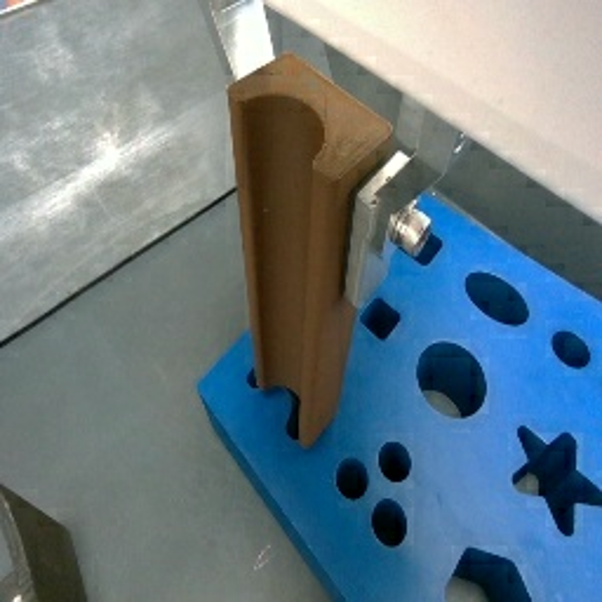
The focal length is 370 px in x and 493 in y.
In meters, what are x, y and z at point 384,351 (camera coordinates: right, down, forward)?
(0.062, 0.026, 0.251)

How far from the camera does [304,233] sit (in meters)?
0.150

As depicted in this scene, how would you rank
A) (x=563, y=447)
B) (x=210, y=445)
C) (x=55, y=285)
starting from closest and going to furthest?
(x=563, y=447) → (x=210, y=445) → (x=55, y=285)

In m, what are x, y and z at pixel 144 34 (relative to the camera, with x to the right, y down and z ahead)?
(-0.162, -0.217, 0.394)

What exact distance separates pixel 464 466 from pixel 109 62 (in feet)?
1.397

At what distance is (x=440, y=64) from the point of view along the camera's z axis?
0.236 ft

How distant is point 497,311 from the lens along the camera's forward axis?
0.288 metres

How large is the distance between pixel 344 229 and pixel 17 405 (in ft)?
1.083

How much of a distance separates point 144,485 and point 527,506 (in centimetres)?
24.8

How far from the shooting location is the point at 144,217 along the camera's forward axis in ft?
1.269

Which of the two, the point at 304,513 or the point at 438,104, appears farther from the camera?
the point at 304,513

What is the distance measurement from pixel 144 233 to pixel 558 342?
374mm

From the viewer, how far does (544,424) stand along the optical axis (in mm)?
217

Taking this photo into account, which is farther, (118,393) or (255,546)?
(118,393)

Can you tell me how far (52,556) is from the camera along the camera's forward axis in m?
0.221

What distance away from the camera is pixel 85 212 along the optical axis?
0.367 meters

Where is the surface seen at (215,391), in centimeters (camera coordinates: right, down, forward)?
(-5.3, 4.6, 24.6)

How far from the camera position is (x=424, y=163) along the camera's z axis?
0.329 feet

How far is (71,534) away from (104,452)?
46 mm

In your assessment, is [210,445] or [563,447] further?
[210,445]

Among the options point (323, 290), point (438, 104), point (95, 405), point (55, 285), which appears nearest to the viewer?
point (438, 104)

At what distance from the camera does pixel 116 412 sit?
300mm

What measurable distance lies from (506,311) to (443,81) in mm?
251
